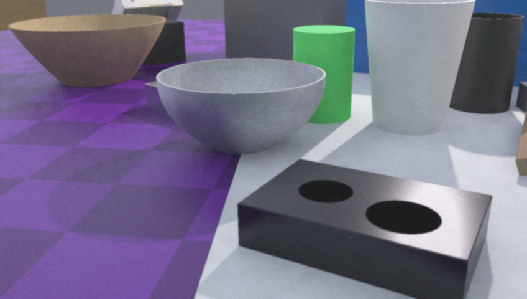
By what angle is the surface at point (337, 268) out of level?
about 90°
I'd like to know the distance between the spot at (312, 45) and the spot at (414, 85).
about 3 in
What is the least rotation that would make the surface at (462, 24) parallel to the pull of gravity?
about 7°
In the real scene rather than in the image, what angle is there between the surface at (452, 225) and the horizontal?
about 0°
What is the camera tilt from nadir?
about 70°
